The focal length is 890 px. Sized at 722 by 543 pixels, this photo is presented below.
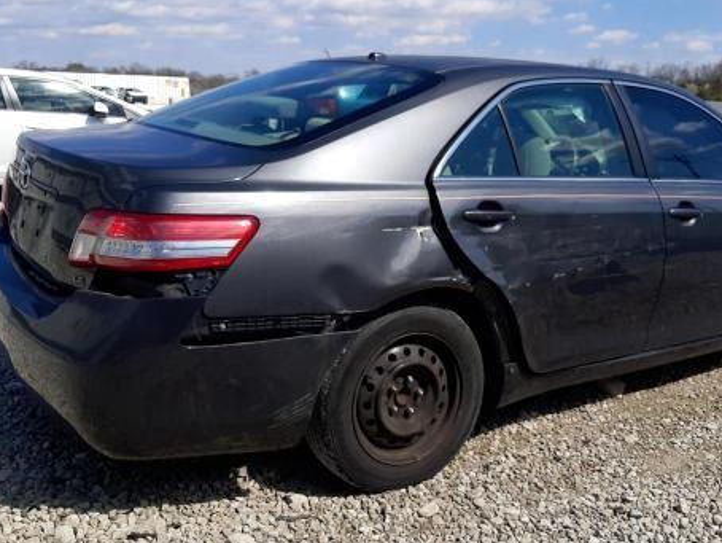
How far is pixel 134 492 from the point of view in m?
3.35

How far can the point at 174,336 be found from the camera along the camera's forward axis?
2.86 meters

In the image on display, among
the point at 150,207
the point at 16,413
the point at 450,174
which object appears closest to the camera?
the point at 150,207

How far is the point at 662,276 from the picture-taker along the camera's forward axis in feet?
13.0

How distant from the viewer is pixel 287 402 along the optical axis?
3.06 meters

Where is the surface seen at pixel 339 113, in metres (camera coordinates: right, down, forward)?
(-0.08, -0.60, 3.43)

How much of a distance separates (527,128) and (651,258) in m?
0.83

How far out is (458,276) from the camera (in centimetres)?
331

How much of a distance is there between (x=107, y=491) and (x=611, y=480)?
194 centimetres

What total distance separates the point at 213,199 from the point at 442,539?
4.57 ft

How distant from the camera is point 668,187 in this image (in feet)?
13.3

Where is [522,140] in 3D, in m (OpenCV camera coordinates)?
(0.67, -0.54, 3.66)

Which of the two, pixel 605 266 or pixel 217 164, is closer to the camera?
pixel 217 164

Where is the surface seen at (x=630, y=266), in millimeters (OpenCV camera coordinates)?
(1172, -20, 3822)

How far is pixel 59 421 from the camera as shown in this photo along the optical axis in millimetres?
3728

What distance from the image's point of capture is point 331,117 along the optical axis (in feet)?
11.2

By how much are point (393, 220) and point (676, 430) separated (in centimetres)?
186

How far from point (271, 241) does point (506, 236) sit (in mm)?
987

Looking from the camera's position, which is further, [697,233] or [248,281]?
[697,233]

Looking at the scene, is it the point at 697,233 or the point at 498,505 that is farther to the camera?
the point at 697,233

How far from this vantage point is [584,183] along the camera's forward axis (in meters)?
3.75

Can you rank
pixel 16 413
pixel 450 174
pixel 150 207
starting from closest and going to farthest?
pixel 150 207 < pixel 450 174 < pixel 16 413

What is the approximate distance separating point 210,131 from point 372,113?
2.32 ft
